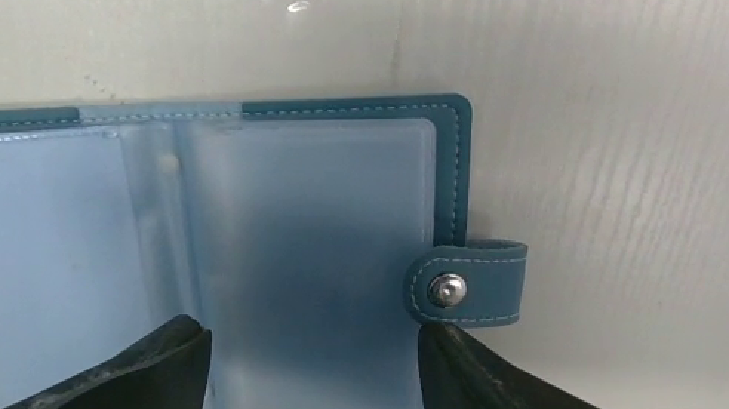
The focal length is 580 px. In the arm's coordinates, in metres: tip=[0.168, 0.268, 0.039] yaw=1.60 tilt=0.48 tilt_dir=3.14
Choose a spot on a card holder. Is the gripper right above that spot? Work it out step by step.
Card holder: at (57, 231)
Where the gripper would land: (312, 297)
Error right in the image ≈ -0.070 m
Error up in the image ≈ 0.020 m
Image right, in the arm's axes = (cos(yaw), sin(yaw)) = (cos(1.60), sin(1.60)) = (-0.029, 1.000)
Image up, in the arm's axes = (-sin(yaw), cos(yaw)) = (-1.000, -0.029)
Move = error right × image right + error up × image up = -0.070 × (-0.029, 1.000) + 0.020 × (-1.000, -0.029) = (-0.018, -0.071) m
Target = tip + move = (0.168, 0.268) + (-0.018, -0.071) = (0.150, 0.197) m
Length of the move = √((-0.018)² + (-0.071)²) = 0.073 m
Lined up (within 0.02 m)? 0.073 ≥ 0.02, so no
